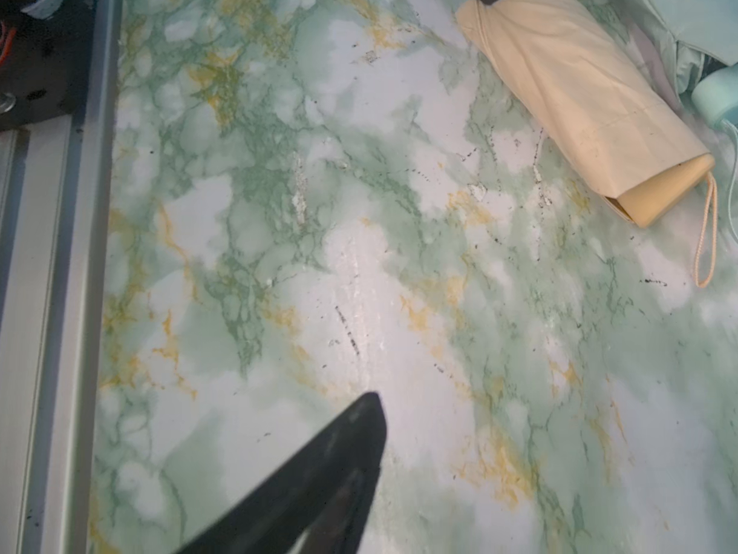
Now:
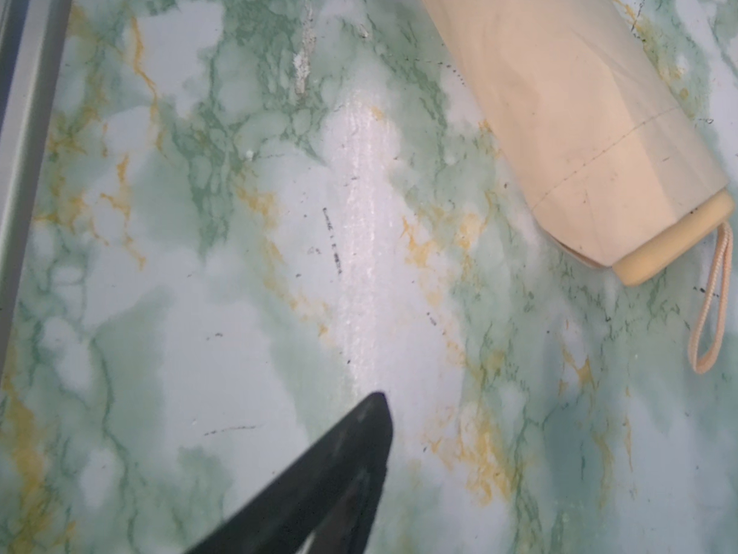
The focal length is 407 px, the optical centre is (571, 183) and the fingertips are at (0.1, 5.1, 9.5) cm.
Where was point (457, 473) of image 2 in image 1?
[484, 489]
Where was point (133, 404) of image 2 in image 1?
[204, 515]
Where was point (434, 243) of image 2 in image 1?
[428, 308]
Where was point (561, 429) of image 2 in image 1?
[561, 425]
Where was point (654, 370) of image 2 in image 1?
[624, 354]
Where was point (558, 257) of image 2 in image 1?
[529, 289]
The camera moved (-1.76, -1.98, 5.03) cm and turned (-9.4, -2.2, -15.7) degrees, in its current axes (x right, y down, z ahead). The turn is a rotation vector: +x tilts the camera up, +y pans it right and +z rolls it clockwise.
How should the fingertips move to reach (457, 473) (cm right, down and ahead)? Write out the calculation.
Match in image 1: (484, 489)
Lens distortion: small
Corrected for the turn = (484, 489) rotated by (9.4, 2.2, 15.7) degrees = (445, 365)
Shift in y = 365 - 473 = -108 px
Pixels from centre = 365 - 183 = 182 px
Depth = (focal length * move down - pixels from centre * move ahead) / shift = (407 * (-1.98) - 182 * 5.03) / (-108) = (-805.86 - 915.46) / (-108) = -1721.32 / (-108) = 15.9 cm
Right of the camera ≈ -4.5 cm
Down from the camera ≈ 10.6 cm
From the fingertips = (right, down, depth) - fingertips = (-4.5, 10.6, 15.9) - (0.1, 5.1, 9.5) = (-4.6, 5.5, 6.4) cm
Would the fingertips close on that exact spot? no
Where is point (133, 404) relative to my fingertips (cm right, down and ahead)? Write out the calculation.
Match in image 1: (204, 515)
Lens distortion: small, but non-square pixels can throw off triangulation
Depth ≈ 15.2 cm
Right of the camera ≈ -16.4 cm
Down from the camera ≈ 7.7 cm
From the fingertips = (right, down, depth) - fingertips = (-16.4, 7.7, 15.2) - (0.1, 5.1, 9.5) = (-16.5, 2.6, 5.7) cm
Would the fingertips close on that exact spot? no
